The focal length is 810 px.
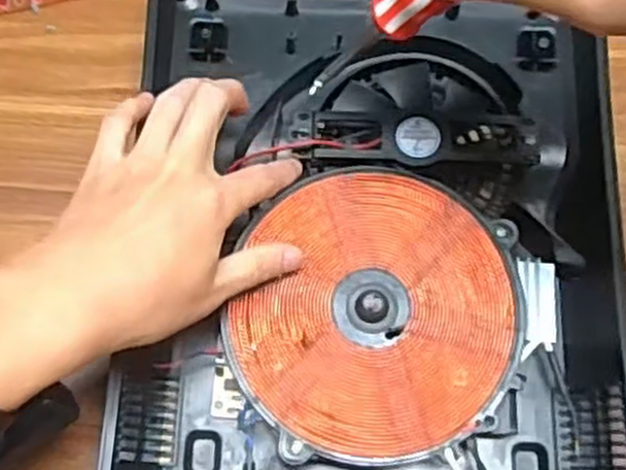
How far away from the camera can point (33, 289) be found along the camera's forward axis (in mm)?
328

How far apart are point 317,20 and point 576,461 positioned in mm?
300

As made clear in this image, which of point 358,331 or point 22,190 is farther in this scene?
point 22,190

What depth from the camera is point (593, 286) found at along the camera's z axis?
0.464 metres

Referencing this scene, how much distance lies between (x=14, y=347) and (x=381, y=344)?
189mm

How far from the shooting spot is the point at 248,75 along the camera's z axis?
0.499 metres

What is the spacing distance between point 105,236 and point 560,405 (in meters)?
0.265

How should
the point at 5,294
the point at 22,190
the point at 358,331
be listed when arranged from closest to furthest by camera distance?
the point at 5,294, the point at 358,331, the point at 22,190

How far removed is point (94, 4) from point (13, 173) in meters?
0.129

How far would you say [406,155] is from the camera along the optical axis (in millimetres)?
466

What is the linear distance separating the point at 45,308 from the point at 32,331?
10mm

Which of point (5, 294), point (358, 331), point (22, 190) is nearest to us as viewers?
point (5, 294)

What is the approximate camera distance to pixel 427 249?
0.446m

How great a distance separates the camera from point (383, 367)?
42.7 cm

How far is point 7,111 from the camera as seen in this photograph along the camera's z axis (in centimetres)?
52.3

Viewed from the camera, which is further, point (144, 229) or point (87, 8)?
point (87, 8)

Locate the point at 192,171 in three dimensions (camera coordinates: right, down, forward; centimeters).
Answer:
(-5.9, -3.1, 39.2)

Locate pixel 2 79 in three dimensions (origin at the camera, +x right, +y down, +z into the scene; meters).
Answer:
(-0.204, -0.102, 0.529)

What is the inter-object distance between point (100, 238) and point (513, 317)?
0.716 ft

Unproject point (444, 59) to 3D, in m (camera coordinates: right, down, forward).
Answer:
(0.078, -0.105, 0.485)

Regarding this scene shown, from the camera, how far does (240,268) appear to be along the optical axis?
0.404 metres

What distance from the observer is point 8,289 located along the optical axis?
12.90 inches
